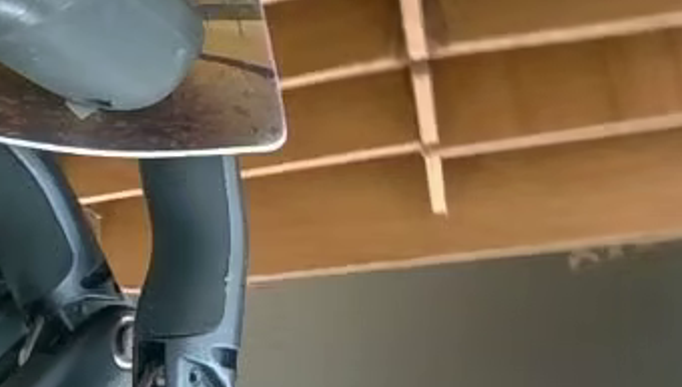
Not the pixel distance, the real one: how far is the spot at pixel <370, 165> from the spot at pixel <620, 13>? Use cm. 8.0cm
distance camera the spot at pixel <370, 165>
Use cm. 25.0cm
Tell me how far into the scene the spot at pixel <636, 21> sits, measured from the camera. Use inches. 7.6in
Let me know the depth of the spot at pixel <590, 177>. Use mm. 236mm
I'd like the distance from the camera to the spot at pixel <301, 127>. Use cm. 22.7cm
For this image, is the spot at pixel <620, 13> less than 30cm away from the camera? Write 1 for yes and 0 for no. 1
